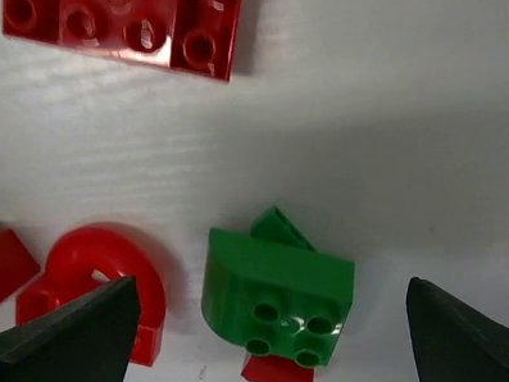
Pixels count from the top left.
1. Estimate the straight-line distance from the gripper tips to the tiny green lego at (275,298).
0.4 cm.
